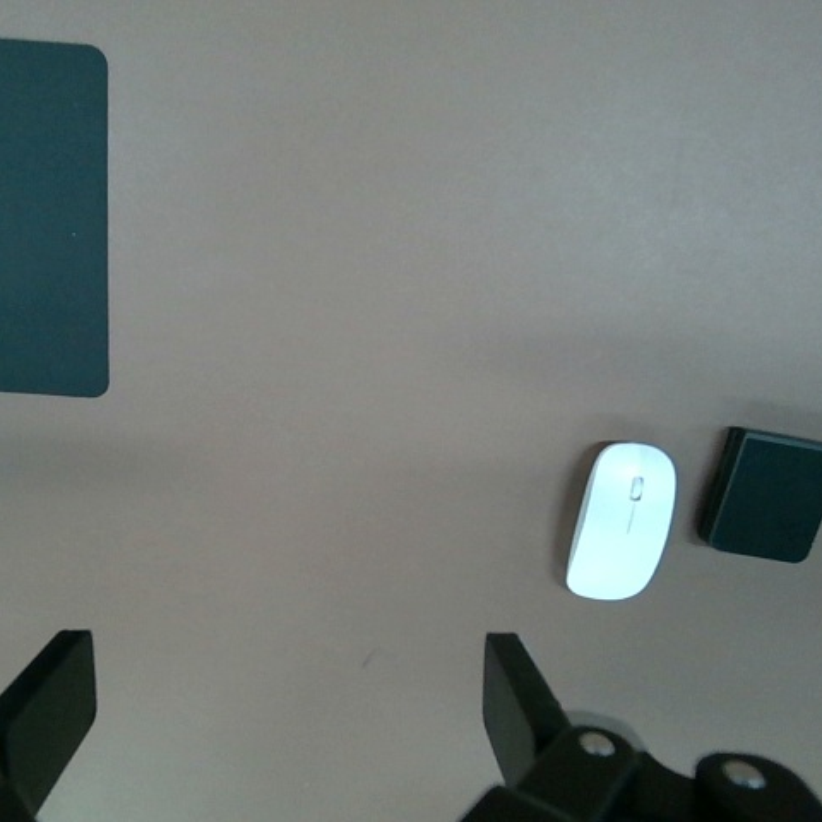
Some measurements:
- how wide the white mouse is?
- My estimate is 0.059 metres.
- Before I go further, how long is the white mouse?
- My estimate is 0.109 metres.
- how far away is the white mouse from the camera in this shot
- Roughly 0.428 metres.
